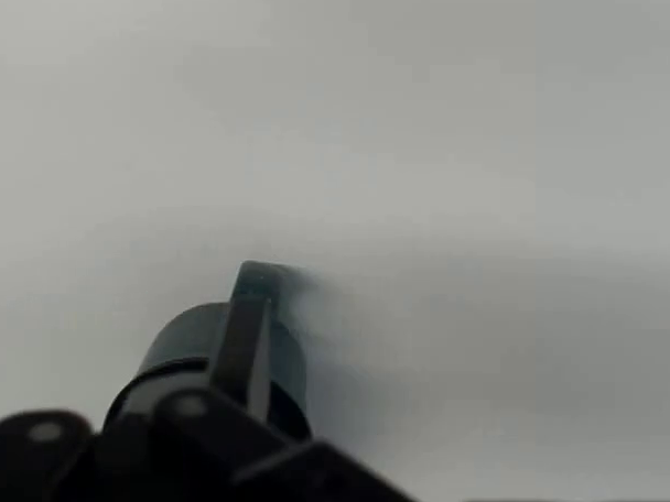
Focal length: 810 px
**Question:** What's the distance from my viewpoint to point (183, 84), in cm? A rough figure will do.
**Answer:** about 43 centimeters

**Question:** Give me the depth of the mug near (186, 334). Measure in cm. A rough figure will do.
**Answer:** about 43 centimeters

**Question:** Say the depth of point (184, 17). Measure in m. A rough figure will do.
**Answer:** about 0.42 meters

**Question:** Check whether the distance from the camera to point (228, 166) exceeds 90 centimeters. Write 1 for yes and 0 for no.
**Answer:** 0

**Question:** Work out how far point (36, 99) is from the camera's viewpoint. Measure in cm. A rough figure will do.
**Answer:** about 43 centimeters

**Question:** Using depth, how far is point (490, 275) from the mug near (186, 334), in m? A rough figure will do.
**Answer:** about 0.18 meters

